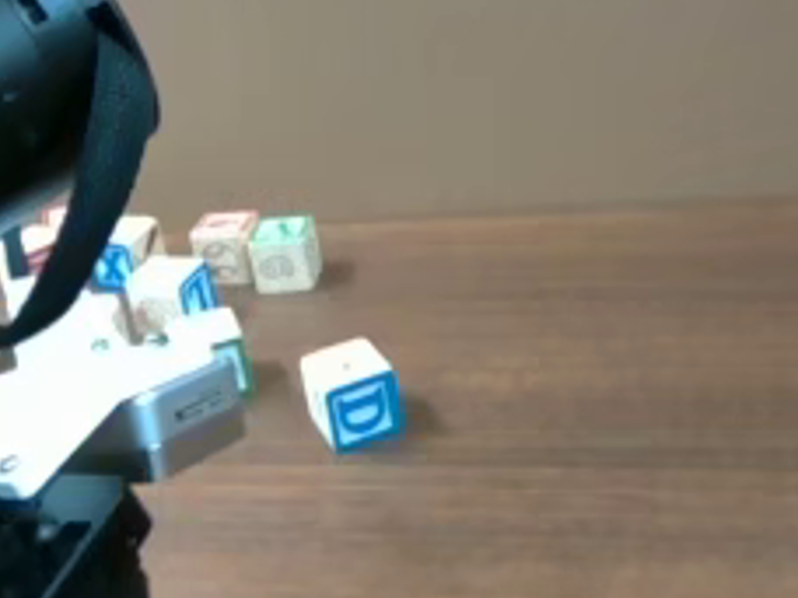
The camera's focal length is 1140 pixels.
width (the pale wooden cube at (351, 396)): 4 centimetres
